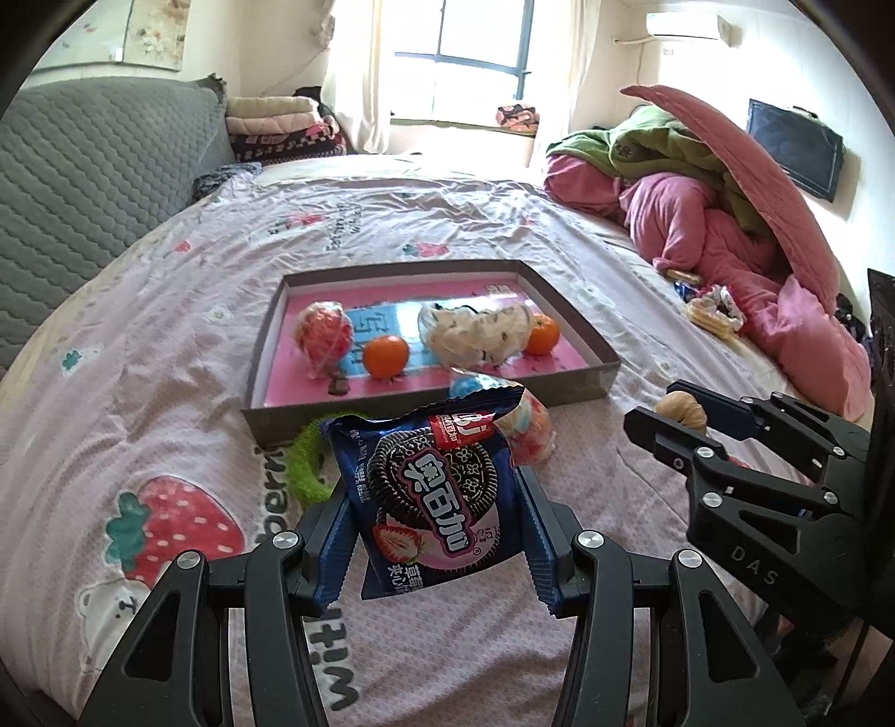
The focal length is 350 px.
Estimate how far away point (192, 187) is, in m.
0.88
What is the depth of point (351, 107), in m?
1.85
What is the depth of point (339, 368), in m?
0.29
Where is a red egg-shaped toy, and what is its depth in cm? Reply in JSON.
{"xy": [324, 331], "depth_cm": 25.8}
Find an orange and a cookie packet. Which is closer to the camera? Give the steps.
Orange: pixel (386, 354), depth ~ 26.7 cm
Cookie packet: pixel (430, 478), depth ~ 10.0 cm
Depths: 10.0 < 26.7
Closer to the camera: cookie packet
